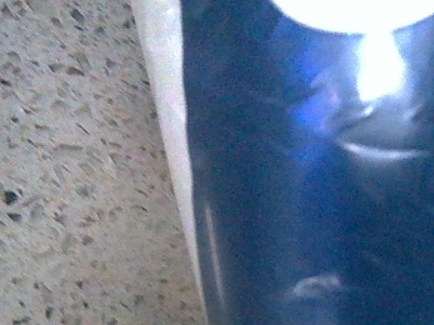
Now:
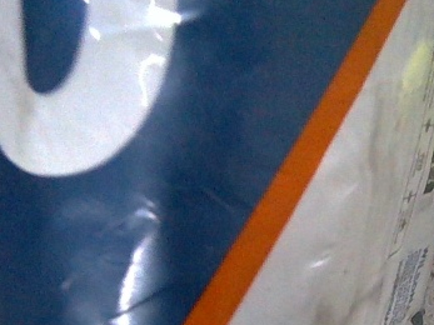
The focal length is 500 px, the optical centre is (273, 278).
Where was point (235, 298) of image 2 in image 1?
moved
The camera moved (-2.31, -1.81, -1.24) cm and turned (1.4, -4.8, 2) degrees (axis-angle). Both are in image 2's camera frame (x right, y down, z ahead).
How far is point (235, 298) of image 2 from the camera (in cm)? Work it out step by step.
Same point in image 1: it moved, so can't triangulate
Estimated depth ≈ 6.0 cm
